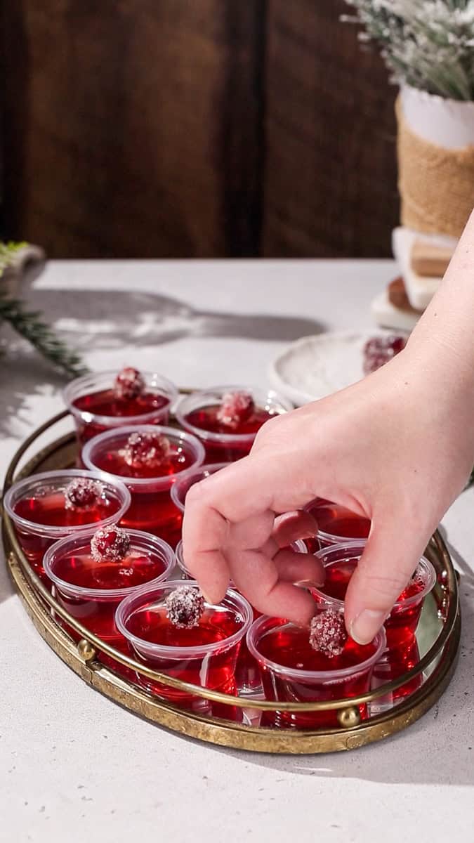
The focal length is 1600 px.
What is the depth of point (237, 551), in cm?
74.8
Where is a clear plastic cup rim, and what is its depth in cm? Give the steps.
Position in the image: (312, 674)
Edge pixels: (248, 646), (373, 665)
Size in pixels = sqrt((373 - 248)^2 + (665 - 646)^2) = 126 px
Actual size ≈ 5.8 cm
Depth = focal length * actual size / size in pixels = 1600 * 5.8 / 126 = 73.7 cm
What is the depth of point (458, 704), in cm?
77.2
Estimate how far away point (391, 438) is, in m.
0.714
